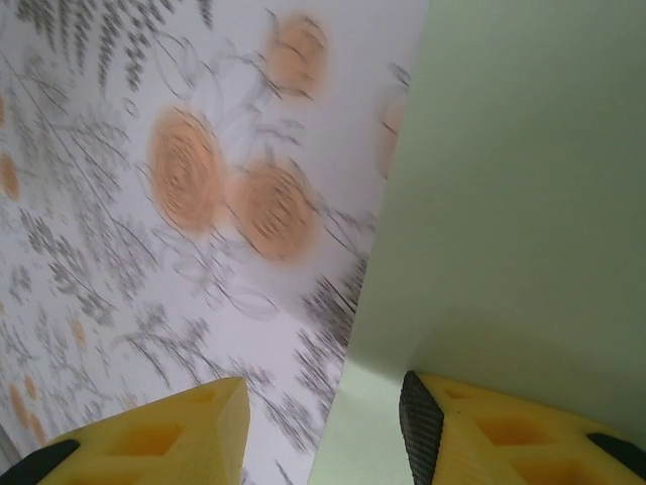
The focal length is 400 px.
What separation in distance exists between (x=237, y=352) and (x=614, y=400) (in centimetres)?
10.2

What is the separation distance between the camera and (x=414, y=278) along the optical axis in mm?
87

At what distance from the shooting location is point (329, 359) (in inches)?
4.21

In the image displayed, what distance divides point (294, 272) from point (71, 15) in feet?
0.461

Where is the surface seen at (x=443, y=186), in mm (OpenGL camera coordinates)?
(24, 11, -79)

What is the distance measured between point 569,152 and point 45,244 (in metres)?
0.249

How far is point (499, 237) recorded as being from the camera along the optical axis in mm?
74

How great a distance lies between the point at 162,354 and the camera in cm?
16.3

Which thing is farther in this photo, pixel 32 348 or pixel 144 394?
pixel 32 348

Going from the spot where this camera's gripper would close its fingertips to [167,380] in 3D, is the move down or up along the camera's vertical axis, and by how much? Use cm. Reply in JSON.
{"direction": "down", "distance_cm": 2.2}

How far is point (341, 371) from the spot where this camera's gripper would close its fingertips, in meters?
0.012

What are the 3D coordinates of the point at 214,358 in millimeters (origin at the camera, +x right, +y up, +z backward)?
(-40, -41, -140)

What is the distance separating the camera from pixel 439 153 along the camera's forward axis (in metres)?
0.078

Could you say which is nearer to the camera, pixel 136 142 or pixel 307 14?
pixel 307 14

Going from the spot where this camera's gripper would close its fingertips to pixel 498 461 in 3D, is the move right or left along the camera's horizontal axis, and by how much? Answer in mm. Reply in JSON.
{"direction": "right", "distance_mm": 24}

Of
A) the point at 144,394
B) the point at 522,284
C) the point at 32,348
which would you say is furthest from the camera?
the point at 32,348

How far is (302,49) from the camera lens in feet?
0.305

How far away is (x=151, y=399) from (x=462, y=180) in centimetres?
16.7

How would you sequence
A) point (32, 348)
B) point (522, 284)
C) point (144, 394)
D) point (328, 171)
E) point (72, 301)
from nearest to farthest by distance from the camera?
point (522, 284), point (328, 171), point (144, 394), point (72, 301), point (32, 348)

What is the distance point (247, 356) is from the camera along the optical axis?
5.05 inches

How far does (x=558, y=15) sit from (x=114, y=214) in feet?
0.534

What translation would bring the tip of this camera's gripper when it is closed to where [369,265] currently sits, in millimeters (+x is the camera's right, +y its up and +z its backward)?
(9, 30, 0)

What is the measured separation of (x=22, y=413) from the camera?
0.325 metres

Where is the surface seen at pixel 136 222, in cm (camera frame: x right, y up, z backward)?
(-7.4, 0.8, -15.4)

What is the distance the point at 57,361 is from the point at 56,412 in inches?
2.02

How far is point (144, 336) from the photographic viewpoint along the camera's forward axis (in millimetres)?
168

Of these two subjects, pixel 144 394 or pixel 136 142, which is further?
pixel 144 394
